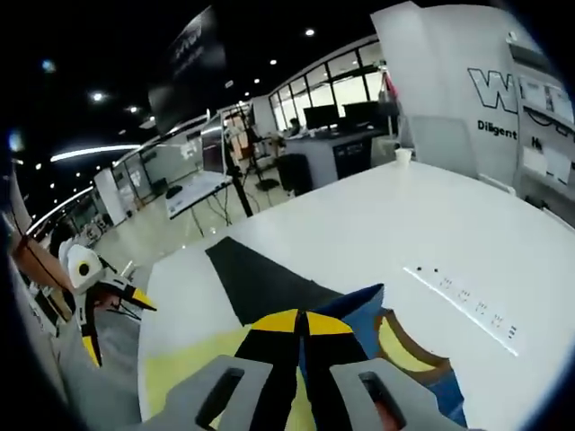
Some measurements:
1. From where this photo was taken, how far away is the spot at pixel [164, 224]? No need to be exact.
3.3 metres
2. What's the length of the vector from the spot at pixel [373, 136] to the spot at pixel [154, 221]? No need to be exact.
4.6 metres
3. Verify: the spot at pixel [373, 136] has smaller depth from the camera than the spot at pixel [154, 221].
yep
